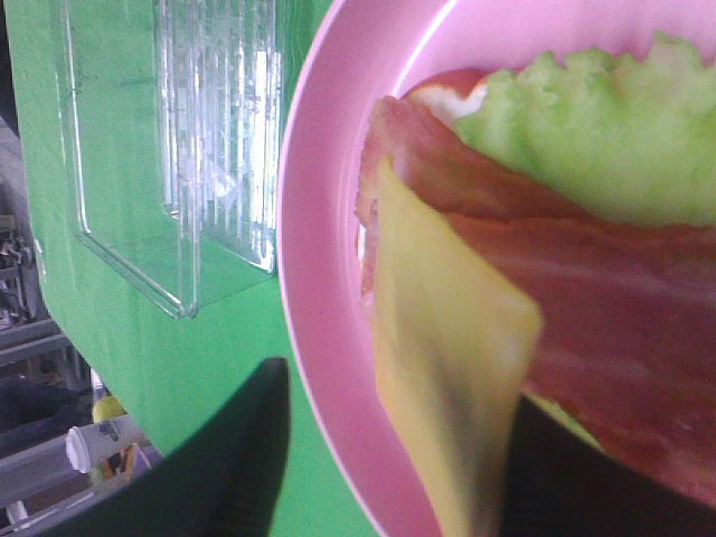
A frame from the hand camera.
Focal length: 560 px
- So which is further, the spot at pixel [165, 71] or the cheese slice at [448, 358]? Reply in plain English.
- The spot at pixel [165, 71] is farther.
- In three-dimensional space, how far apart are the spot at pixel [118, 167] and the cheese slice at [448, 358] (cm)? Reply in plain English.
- That's roughly 31.1 centimeters.
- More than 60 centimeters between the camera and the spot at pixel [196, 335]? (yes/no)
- no
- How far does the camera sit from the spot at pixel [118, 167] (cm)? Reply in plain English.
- It's roughly 35.1 centimeters from the lens.
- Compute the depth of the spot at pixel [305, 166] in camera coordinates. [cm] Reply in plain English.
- Roughly 18.6 centimeters from the viewpoint.
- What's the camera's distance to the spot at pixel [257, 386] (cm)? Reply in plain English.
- The camera is 9.9 centimeters from the spot at pixel [257, 386].
